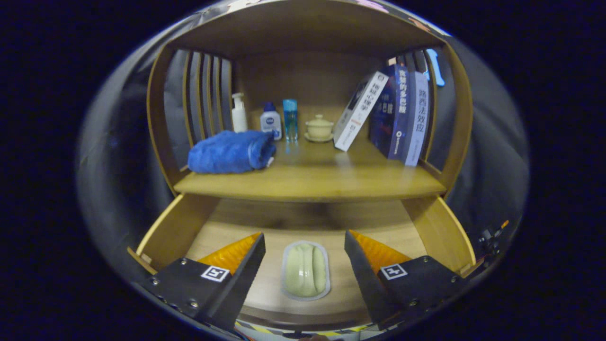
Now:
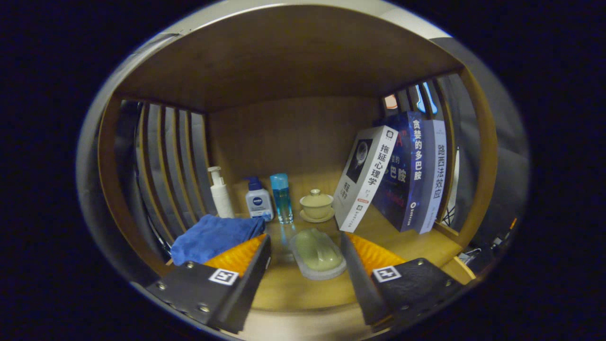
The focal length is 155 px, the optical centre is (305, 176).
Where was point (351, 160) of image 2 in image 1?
[352, 98]
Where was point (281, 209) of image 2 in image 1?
[289, 129]
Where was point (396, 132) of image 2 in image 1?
[386, 77]
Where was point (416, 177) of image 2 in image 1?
[401, 110]
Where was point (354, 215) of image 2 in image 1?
[348, 133]
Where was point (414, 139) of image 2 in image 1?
[399, 82]
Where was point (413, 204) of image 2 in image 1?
[398, 133]
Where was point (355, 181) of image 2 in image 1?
[351, 109]
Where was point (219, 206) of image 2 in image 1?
[237, 124]
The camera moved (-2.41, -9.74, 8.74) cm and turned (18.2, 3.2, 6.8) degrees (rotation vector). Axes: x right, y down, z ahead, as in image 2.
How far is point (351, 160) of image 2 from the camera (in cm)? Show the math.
Match in image 1: (352, 98)
Lens distortion: too large to triangulate
Depth by eye ≈ 38.8 cm
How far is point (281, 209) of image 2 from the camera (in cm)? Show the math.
Match in image 1: (289, 129)
Lens distortion: too large to triangulate
Depth by eye ≈ 36.0 cm
